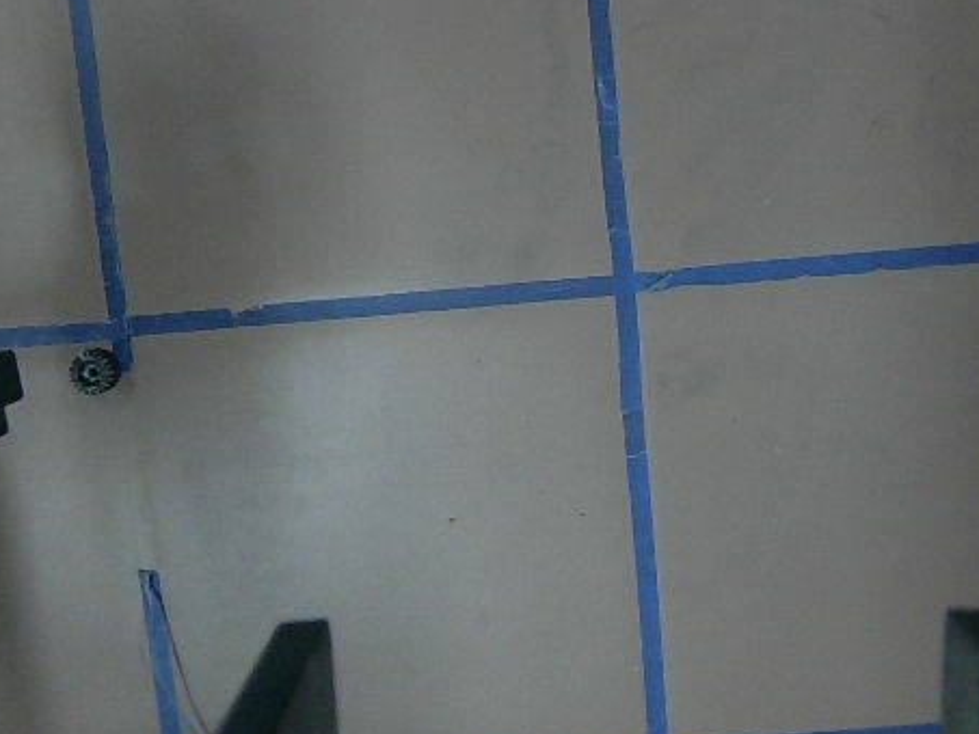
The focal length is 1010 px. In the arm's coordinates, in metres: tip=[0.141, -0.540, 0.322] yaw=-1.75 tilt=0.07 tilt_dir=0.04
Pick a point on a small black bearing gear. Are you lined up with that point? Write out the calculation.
Small black bearing gear: pixel (94, 372)
Spot straight below the gripper: (596, 369)
Gap right in the picture: about -0.243 m
Gap up in the picture: about 0.005 m
Picture right, in the arm's axes = (cos(yaw), sin(yaw)) = (cos(-1.75), sin(-1.75)) = (-0.178, -0.984)
Picture up, in the arm's axes = (-sin(yaw), cos(yaw)) = (0.984, -0.178)
Move = gap right * picture right + gap up * picture up = -0.243 * (-0.178, -0.984) + 0.005 * (0.984, -0.178) = (0.048, 0.238) m
Goal = tip + move = (0.141, -0.540) + (0.048, 0.238) = (0.189, -0.302) m
Length of the move = sqrt(0.048^2 + 0.238^2) = 0.243 m
Lined up (within 0.02 m)? 0.243 >= 0.02, so no
